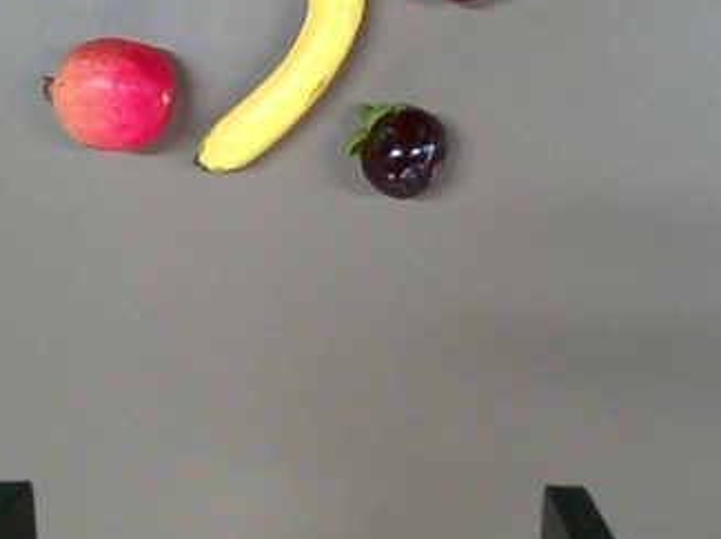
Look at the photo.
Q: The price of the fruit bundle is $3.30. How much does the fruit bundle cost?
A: $3.30
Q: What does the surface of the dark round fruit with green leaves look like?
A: Glossy, with bright reflections
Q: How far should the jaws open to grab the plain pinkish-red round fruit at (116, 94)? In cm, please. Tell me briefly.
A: About 8.2 cm across.
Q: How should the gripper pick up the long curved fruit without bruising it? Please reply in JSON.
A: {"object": "banana", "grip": "close gently across the middle, from both sides", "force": "light", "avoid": "squeezing hard or pulling on the tip"}
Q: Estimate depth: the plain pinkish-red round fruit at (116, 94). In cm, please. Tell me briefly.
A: About 54.9 cm.
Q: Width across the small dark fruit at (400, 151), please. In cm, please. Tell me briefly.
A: It's about 6.0 cm across.
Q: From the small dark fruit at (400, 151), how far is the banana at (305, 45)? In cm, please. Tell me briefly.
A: Around 9.5 cm, point to point.
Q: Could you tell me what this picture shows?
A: A pinkish-red round fruit, a yellow banana and a shiny dark fruit with green leaves lie on a plain grey surface, with a bit of another dark reddish object at the top edge and two black gripper tips at the bottom.
